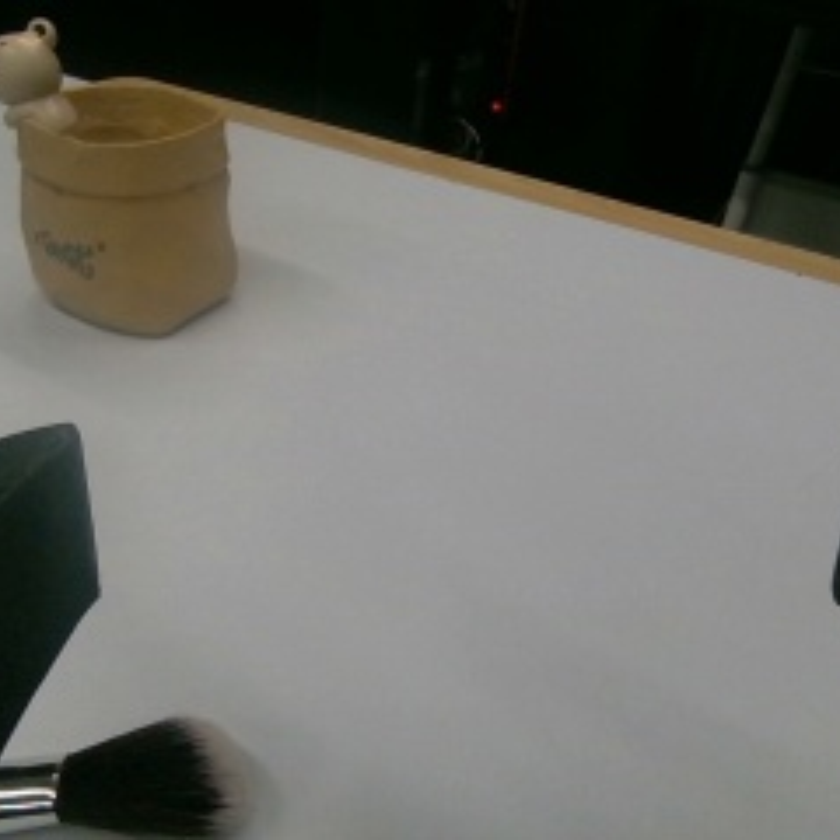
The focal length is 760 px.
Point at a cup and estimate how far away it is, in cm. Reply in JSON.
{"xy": [127, 211], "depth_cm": 26.8}
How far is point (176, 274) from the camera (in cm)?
28.9
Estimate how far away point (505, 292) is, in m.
0.350
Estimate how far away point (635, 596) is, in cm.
21.0
